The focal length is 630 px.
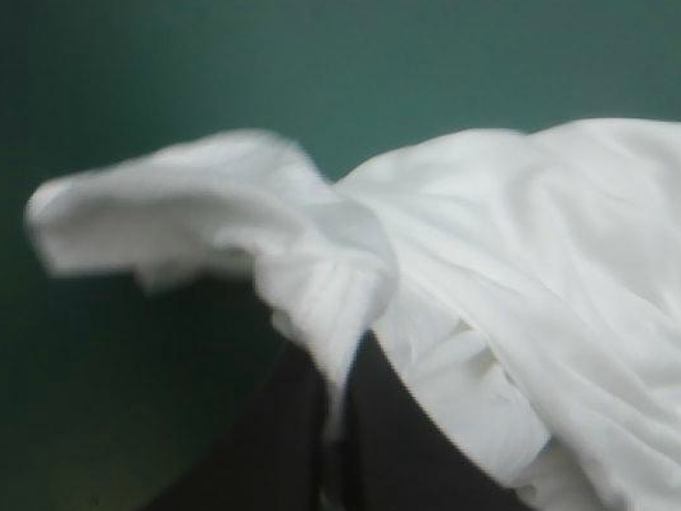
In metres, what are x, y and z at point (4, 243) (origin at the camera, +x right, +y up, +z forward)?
(-0.165, 0.006, 0.312)

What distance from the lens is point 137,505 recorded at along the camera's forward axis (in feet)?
1.00

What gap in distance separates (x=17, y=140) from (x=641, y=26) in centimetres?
31.3

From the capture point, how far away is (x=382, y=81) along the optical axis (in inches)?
12.20

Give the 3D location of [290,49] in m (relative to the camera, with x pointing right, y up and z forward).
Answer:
(-0.025, 0.103, 0.311)

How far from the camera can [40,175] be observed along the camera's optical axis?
0.31 m

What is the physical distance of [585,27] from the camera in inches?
12.16

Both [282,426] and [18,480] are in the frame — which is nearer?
[282,426]

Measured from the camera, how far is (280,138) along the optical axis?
0.31 metres

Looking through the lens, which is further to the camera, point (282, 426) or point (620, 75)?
point (620, 75)

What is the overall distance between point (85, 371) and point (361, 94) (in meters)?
0.19

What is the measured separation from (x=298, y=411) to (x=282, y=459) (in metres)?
0.01

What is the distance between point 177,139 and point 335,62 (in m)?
0.09

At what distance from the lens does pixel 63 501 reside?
0.31 m

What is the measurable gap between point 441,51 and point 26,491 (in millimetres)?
289

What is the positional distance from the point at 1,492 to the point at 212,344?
0.389ft

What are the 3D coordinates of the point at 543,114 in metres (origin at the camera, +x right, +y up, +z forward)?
(0.099, 0.069, 0.308)

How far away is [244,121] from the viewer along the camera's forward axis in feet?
1.02

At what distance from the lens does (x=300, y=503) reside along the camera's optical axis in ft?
0.22

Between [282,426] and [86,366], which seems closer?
[282,426]

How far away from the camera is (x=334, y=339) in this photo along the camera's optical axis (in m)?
0.11
